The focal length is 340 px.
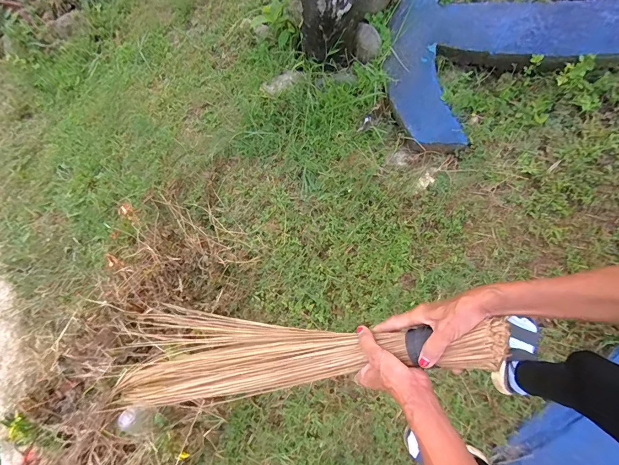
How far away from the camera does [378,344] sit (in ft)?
1.431

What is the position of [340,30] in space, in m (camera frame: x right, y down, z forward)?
(0.104, -0.669, 1.131)

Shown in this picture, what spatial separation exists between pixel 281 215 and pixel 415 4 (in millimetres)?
877

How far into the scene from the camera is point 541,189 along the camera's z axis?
103.0 cm

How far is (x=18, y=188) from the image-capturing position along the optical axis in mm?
1343

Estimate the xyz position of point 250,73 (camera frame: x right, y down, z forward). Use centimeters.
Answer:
(-22.4, -60.1, 129.2)

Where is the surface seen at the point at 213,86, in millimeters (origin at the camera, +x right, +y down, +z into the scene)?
(-377, -573, 1339)

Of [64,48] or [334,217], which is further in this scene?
[64,48]

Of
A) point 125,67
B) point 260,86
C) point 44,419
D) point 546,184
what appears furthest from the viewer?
point 125,67

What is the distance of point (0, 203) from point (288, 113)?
118.1 centimetres

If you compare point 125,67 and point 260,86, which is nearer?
point 260,86

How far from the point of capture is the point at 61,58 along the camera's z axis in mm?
1440

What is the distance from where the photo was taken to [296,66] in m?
1.232

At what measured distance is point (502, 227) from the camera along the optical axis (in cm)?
103.5

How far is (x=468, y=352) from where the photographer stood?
374mm

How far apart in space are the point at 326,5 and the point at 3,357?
150.4 centimetres

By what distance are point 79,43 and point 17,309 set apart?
1.101 meters

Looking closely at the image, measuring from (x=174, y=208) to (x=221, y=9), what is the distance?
921mm

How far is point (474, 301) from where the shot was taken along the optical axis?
383mm

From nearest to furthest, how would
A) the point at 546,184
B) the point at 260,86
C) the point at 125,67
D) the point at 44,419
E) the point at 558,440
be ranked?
the point at 44,419 < the point at 558,440 < the point at 546,184 < the point at 260,86 < the point at 125,67

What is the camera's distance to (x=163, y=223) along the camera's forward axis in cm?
117.3

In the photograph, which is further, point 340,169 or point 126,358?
point 340,169

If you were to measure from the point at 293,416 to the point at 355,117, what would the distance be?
985 mm
